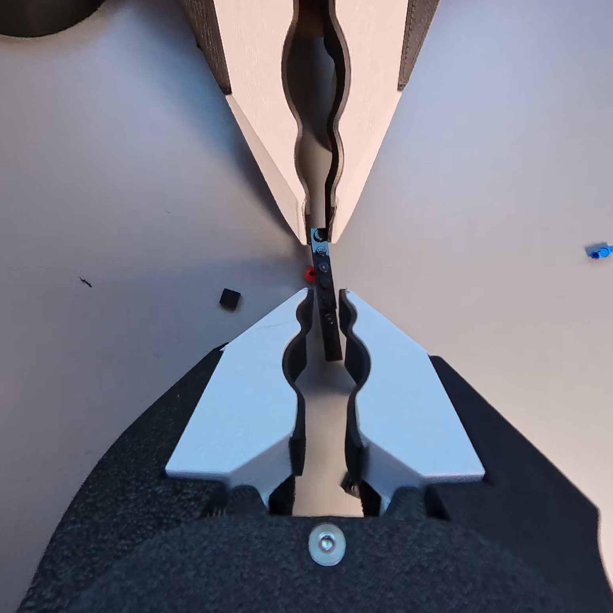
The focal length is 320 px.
Comparing point (362,222) with point (448,370), the object at greater depth is point (362,222).
The distance separating point (568,84) and the little red round stud at pixel (309,274) is roughly 8.0 inches.
Seen from the camera, of point (90,352) and point (391,425) the further one is point (90,352).
Seen from the camera, of point (568,84) and the little red round stud at pixel (309,274) the further one is point (568,84).
The long black plate at pixel (326,295) appears at a camera distance of 6.0 inches.
